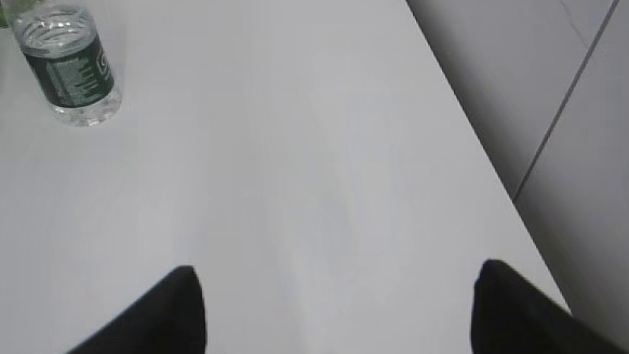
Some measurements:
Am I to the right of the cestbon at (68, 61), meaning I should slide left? Yes.
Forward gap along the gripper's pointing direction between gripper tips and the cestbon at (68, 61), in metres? 0.321
